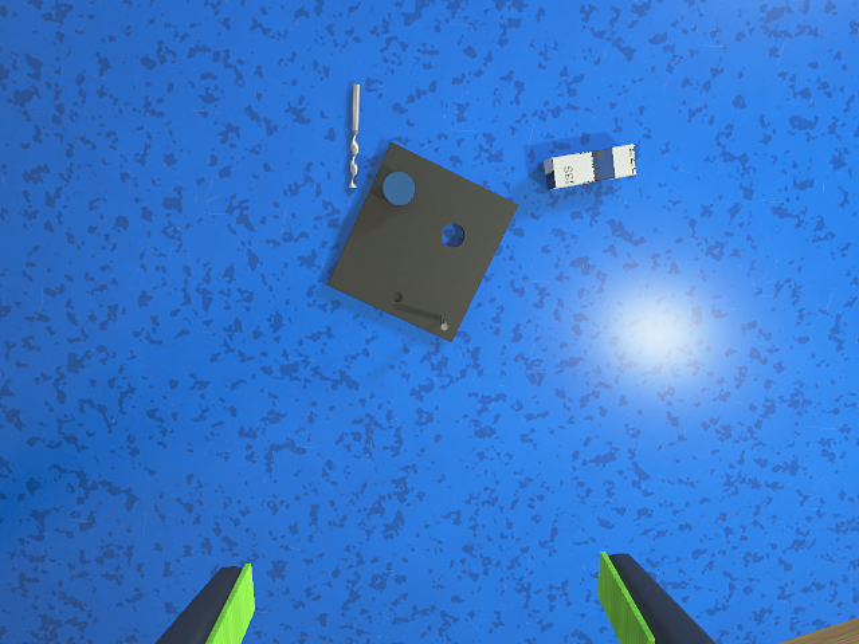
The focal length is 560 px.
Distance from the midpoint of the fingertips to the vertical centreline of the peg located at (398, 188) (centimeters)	11.5
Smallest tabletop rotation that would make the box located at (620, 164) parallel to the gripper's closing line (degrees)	8
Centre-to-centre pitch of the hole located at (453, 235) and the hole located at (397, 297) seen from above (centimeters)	5.8
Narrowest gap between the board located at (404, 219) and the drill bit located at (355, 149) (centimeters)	0.9
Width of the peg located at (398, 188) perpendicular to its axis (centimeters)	2.1
